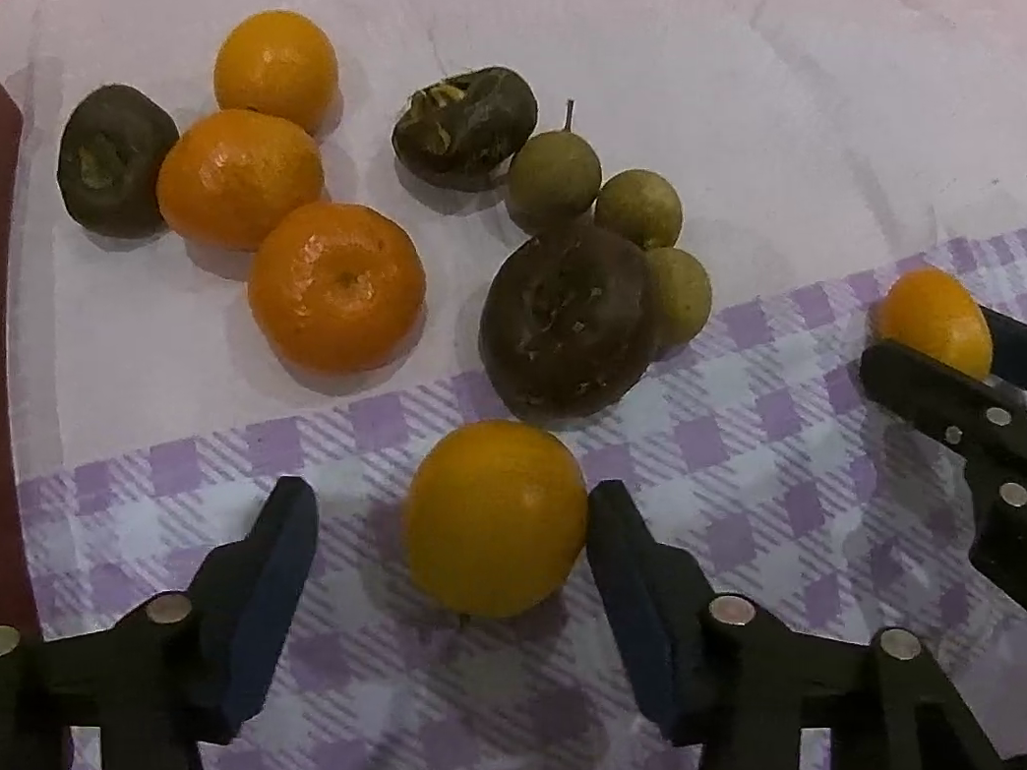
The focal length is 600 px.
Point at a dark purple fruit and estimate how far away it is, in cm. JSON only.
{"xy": [569, 326], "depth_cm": 11.9}
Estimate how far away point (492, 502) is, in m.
0.102
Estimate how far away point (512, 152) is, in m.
0.146
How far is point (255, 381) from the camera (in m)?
0.142
